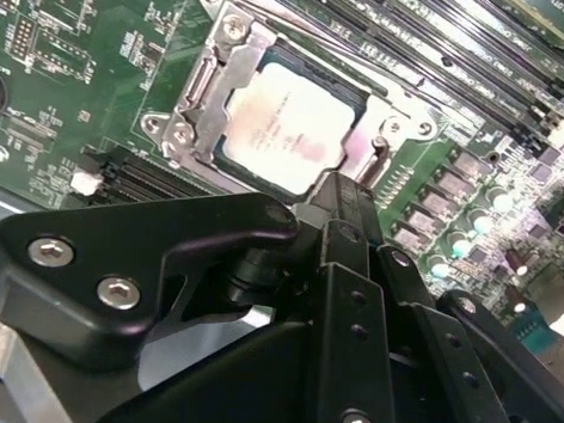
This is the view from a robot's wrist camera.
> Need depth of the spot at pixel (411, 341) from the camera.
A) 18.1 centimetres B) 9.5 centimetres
B
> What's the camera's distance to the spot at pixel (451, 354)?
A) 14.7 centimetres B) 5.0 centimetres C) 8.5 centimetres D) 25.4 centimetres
C
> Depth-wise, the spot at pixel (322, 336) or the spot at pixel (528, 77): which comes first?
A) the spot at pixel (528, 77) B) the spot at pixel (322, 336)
B
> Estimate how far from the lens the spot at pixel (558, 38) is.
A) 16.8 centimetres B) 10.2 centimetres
A
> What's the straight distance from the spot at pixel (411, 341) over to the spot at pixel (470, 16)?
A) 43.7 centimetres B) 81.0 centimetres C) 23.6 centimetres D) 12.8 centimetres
D
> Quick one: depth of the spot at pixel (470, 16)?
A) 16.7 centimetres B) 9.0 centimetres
A
